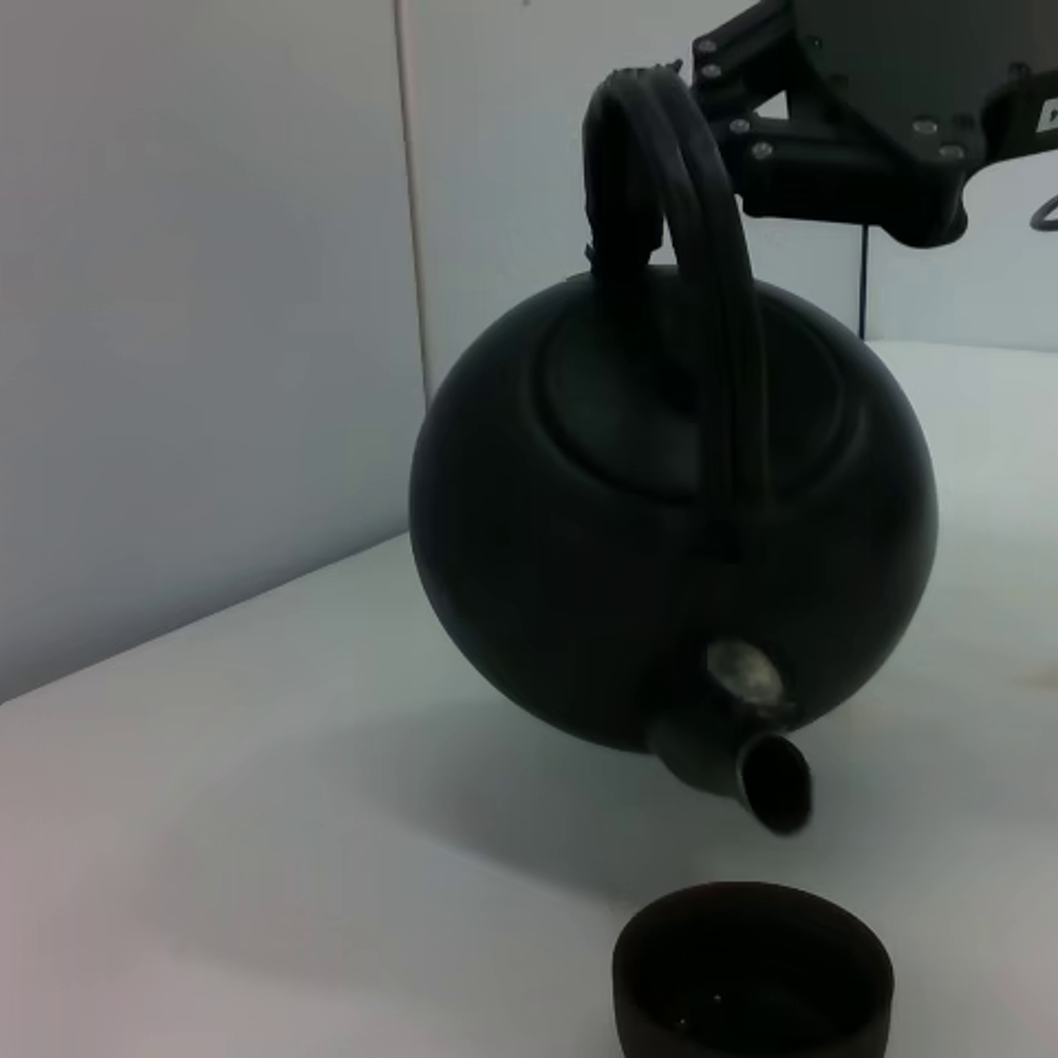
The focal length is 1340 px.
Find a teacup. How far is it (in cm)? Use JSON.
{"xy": [754, 979], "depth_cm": 27.6}
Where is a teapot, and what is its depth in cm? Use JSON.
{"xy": [673, 541], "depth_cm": 26.8}
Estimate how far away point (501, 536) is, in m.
0.28
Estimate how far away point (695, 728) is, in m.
0.26
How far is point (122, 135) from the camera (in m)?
0.44
